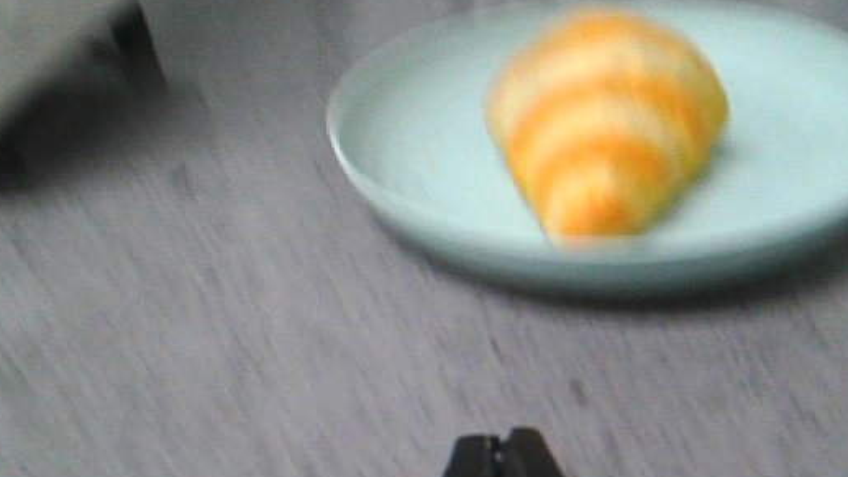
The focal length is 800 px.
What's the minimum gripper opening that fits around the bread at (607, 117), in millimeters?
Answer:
~77 mm
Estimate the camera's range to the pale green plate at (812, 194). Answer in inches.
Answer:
~10.6 in
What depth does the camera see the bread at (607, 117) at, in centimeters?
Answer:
~25.2 cm
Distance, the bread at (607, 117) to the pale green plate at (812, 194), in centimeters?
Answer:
~7.6 cm
